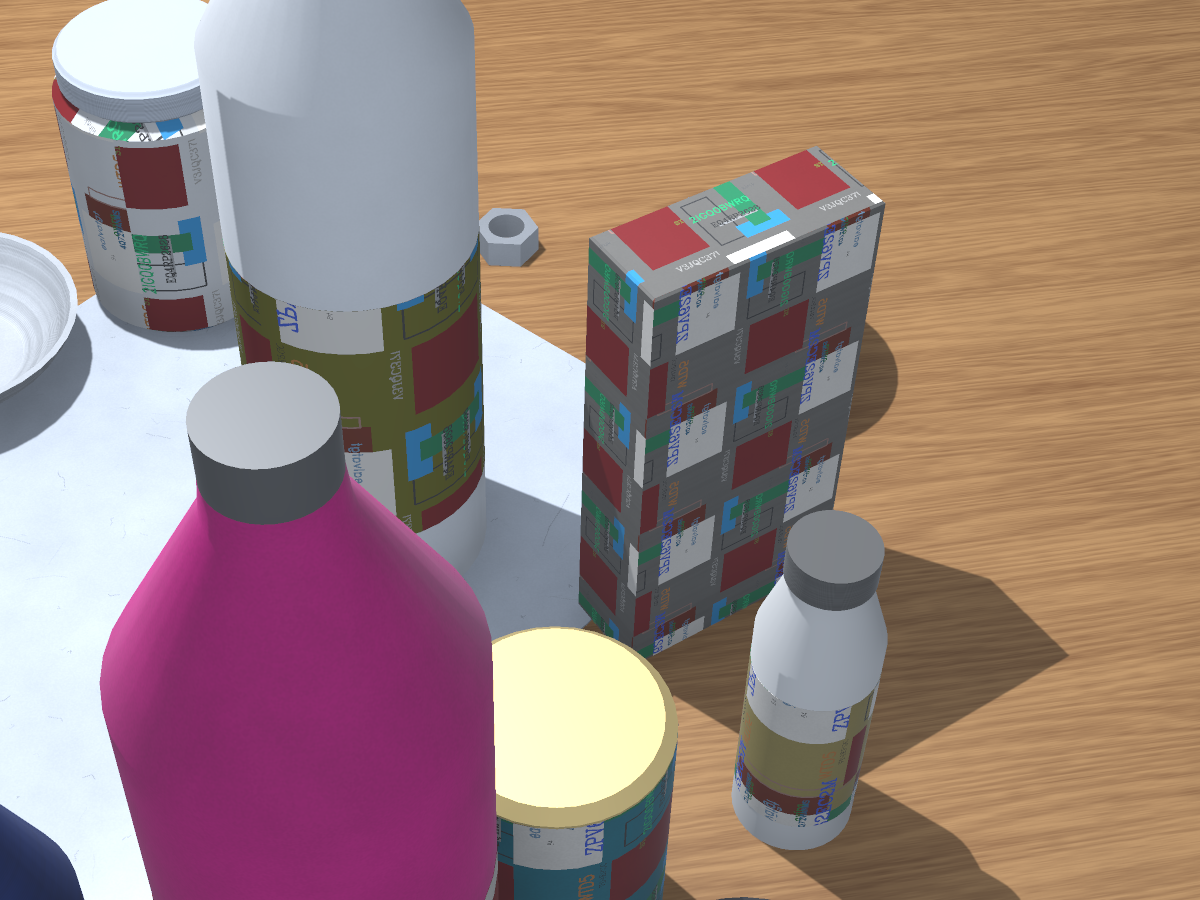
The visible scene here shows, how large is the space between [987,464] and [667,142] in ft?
0.835

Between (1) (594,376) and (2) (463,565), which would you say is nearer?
(1) (594,376)

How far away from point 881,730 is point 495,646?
0.185 metres

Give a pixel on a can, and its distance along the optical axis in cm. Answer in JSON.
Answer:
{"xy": [581, 767], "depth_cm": 55.8}

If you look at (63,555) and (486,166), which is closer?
(63,555)

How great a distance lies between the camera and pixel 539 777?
0.556 metres

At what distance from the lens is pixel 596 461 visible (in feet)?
2.208

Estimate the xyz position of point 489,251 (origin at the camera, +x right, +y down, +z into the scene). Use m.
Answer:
(-0.051, -0.091, 0.876)

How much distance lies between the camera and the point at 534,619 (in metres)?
0.736

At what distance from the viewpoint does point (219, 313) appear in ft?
2.743

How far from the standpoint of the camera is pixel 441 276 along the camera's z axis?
634 mm

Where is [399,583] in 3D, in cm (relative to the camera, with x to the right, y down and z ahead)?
(-4.2, 2.8, 40.2)

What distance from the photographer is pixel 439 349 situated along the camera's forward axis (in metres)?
0.656

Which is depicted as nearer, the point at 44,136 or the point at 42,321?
the point at 42,321

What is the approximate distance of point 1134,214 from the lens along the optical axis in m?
0.922

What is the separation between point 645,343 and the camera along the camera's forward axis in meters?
0.604

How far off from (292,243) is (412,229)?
0.038 meters

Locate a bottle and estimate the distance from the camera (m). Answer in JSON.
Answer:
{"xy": [300, 676], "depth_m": 0.390}

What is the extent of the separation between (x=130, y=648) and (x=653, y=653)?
0.338 meters
